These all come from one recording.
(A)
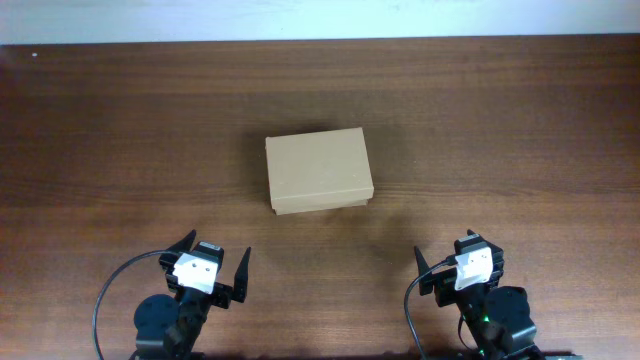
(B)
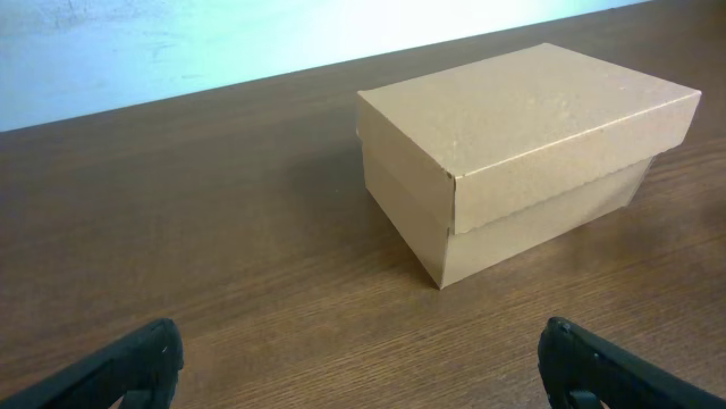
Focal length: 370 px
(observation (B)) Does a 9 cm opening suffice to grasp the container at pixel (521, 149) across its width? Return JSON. {"value": false}
